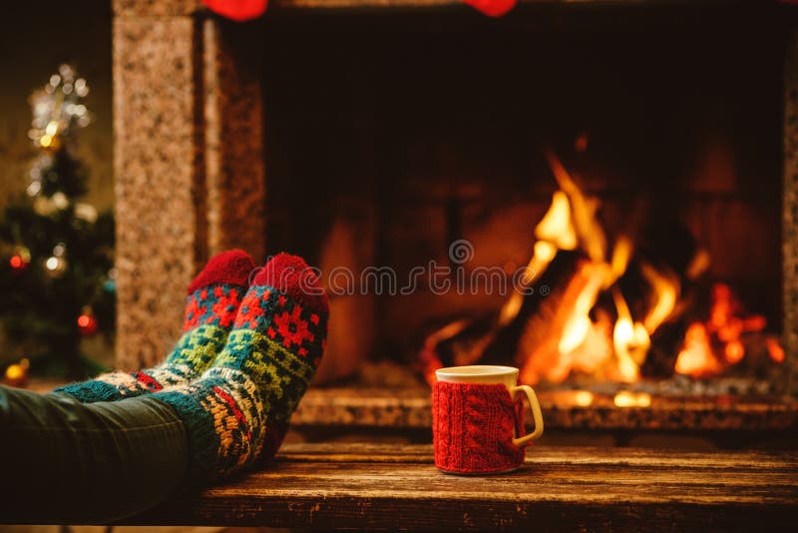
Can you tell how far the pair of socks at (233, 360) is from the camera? 45.1 inches
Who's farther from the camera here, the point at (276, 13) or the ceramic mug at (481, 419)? the point at (276, 13)
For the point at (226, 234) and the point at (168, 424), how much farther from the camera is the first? 21.3 inches
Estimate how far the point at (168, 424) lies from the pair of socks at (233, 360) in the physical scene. 5.0 inches
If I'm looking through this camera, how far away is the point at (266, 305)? 46.5 inches
